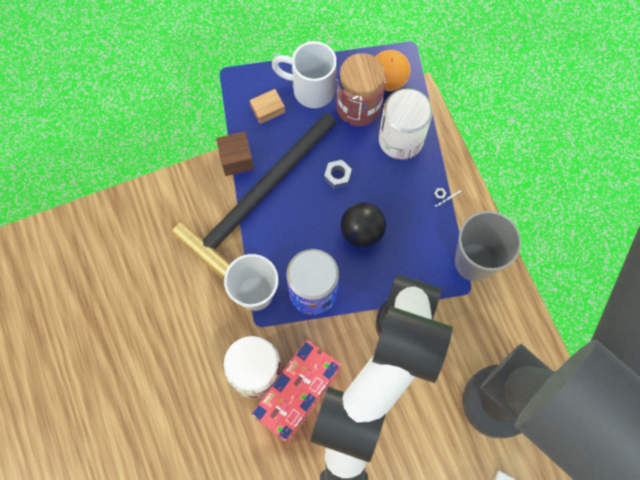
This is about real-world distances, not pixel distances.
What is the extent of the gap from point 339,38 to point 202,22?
369 mm

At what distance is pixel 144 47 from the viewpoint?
6.769ft

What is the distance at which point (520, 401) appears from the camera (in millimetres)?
770

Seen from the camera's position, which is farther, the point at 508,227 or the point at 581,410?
the point at 508,227

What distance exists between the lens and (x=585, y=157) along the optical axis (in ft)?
6.473

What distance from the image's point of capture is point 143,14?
6.867 feet

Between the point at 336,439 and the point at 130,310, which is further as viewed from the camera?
the point at 130,310

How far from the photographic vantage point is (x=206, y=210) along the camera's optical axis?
49.28 inches

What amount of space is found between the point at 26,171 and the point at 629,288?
5.579 ft

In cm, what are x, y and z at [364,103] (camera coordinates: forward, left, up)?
(121.2, -6.9, 21.2)

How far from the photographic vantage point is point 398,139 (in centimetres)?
120.4

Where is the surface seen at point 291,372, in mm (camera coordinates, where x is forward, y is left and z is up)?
(1093, 40, -186)

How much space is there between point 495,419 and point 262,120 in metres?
0.596

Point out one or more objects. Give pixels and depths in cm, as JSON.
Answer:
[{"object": "can", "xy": [312, 281], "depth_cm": 110.2}, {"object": "cube", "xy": [235, 153], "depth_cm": 122.7}]

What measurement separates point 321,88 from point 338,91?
31mm

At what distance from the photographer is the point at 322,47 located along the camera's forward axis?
4.076ft

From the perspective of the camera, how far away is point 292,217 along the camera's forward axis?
4.089 ft

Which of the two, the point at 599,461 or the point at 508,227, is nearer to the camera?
the point at 599,461
